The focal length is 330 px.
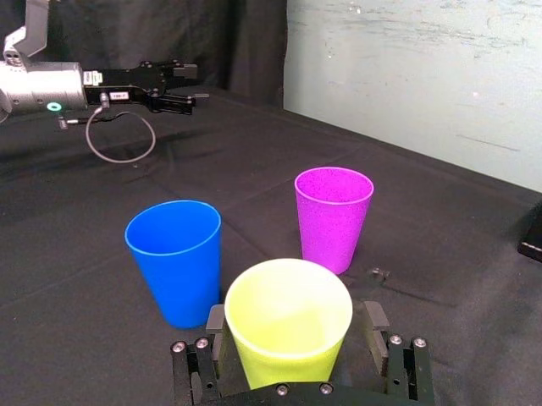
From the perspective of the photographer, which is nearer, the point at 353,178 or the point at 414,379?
the point at 414,379

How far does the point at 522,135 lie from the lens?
623 millimetres

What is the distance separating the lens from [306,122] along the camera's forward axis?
0.651m

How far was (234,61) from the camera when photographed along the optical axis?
0.950m

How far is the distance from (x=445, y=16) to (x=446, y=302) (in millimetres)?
633

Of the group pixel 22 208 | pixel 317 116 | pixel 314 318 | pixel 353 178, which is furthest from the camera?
pixel 317 116

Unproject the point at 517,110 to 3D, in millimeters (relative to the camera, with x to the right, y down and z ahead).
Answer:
(452, -183, 615)

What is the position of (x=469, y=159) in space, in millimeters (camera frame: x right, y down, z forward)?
(420, -105, 712)

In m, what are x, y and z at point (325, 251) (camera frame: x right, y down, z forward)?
(0.043, 0.036, 0.278)

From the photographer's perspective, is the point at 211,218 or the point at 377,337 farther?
the point at 211,218

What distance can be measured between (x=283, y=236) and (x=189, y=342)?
0.146 m

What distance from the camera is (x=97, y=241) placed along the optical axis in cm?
34.5

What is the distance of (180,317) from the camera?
242 millimetres

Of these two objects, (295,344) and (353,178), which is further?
(353,178)

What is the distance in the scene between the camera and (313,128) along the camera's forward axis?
623mm

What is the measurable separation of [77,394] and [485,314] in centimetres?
29.8

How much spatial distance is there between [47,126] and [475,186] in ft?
2.450

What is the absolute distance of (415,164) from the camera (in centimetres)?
48.6

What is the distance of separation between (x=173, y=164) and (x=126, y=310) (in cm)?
27.6

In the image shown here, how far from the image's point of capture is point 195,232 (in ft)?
0.866

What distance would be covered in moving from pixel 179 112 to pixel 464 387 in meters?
0.407

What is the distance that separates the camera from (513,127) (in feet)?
2.064

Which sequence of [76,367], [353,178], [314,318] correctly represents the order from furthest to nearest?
[353,178] > [76,367] > [314,318]
